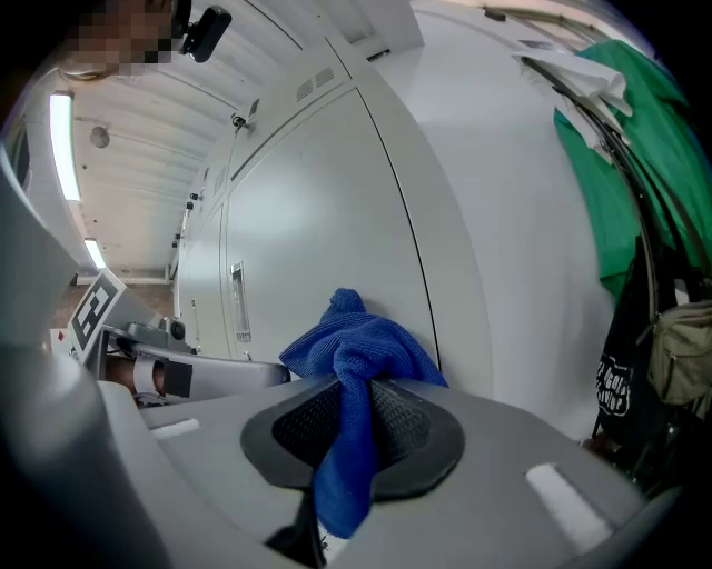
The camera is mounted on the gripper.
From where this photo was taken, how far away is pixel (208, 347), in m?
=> Depth: 0.282 m.
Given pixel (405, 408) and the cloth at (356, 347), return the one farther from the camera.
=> The more distant is the cloth at (356, 347).
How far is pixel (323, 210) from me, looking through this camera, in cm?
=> 13.2 cm.
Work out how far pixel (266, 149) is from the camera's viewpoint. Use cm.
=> Its depth is about 18.6 cm.
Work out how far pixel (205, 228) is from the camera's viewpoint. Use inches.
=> It's about 11.9 in away.
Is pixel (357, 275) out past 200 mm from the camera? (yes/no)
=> no
